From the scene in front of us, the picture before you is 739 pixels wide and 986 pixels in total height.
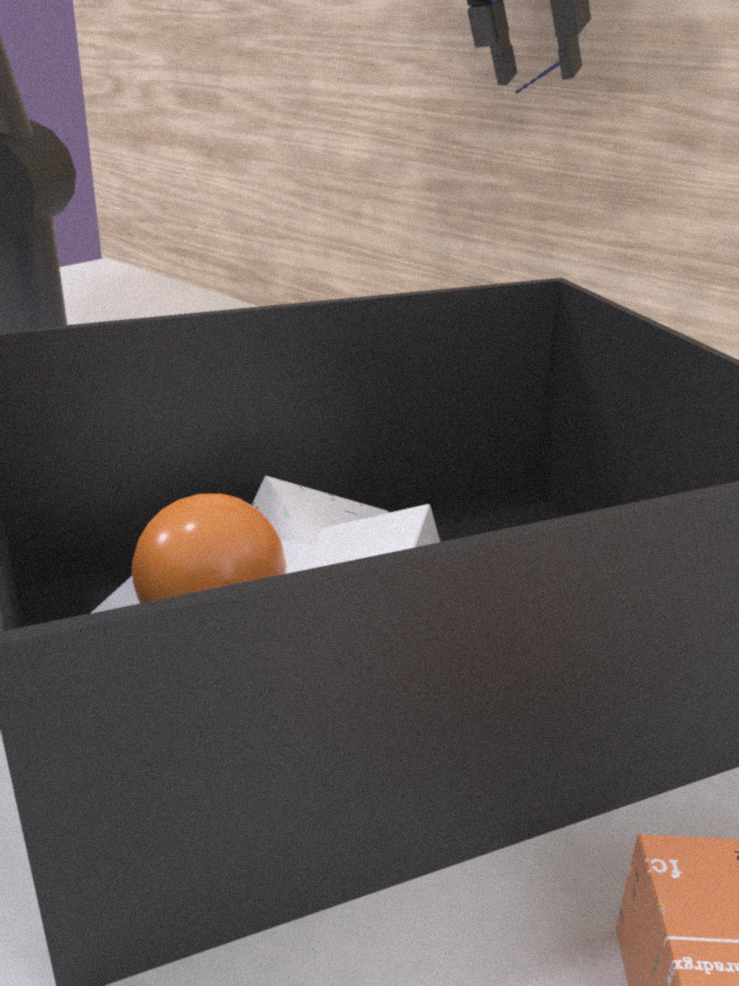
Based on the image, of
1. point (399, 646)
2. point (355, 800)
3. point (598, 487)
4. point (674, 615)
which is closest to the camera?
point (399, 646)

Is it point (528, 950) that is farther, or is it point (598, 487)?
point (598, 487)

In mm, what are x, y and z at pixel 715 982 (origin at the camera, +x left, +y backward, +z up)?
(-115, -306, -163)

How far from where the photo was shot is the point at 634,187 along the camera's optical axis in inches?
30.45

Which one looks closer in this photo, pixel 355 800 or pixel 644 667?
pixel 355 800

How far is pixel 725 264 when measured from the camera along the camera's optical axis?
0.745 metres

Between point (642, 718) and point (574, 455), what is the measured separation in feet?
0.917

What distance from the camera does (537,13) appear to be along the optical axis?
778 mm

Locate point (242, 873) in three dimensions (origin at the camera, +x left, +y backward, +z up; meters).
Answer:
(0.050, -0.363, -0.150)

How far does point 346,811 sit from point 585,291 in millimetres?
401

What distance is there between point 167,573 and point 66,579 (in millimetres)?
240

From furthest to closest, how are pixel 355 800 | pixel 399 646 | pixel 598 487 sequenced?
pixel 598 487 → pixel 355 800 → pixel 399 646

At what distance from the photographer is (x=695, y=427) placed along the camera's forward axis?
1.790ft

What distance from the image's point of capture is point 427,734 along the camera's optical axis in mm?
368

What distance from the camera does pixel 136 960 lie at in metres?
0.361

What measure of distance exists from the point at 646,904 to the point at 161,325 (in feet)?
1.311

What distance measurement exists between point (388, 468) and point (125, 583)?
213 mm

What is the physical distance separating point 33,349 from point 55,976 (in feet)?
1.082

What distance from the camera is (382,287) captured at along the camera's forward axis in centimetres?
99.8

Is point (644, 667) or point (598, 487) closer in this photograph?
point (644, 667)

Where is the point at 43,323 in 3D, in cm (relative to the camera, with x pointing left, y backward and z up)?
(30.6, -86.6, 16.0)

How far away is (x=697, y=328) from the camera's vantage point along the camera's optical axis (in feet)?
2.557

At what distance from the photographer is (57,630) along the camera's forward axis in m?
0.282
